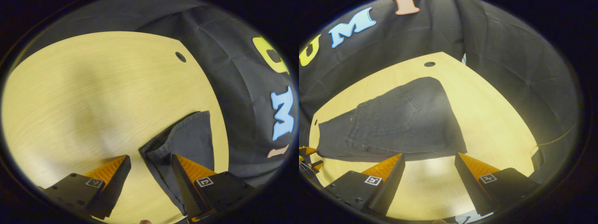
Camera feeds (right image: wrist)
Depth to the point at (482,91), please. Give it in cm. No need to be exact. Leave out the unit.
33

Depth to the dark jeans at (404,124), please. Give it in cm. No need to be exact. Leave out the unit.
20

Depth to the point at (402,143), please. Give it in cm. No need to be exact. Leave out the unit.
18

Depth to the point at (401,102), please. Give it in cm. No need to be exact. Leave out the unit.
23

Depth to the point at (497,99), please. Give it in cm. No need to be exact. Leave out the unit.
31

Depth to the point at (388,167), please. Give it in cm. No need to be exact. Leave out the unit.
8

